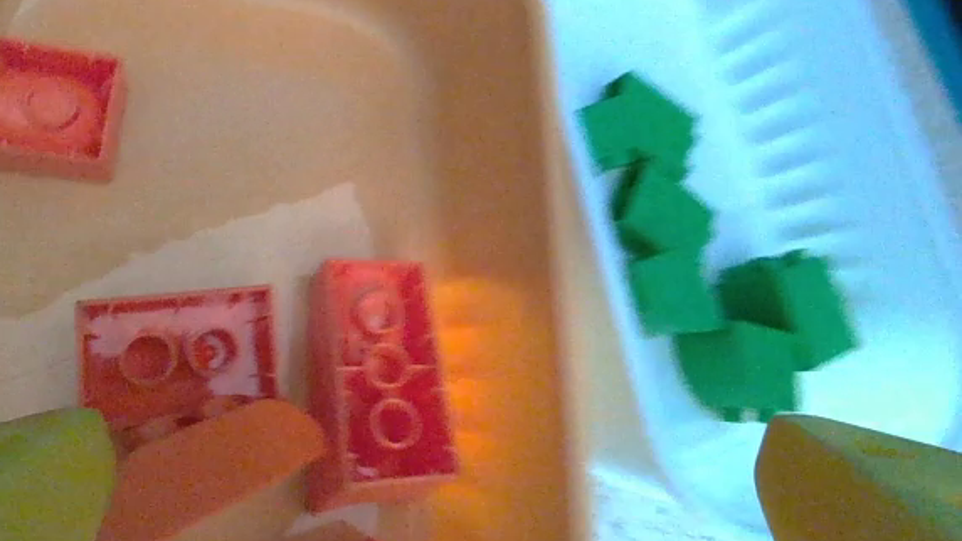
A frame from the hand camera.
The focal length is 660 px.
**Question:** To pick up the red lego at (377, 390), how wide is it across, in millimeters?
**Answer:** 38 millimeters

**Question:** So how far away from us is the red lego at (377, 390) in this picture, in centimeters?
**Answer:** 17.6 centimeters

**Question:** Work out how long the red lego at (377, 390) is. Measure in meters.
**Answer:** 0.064 meters

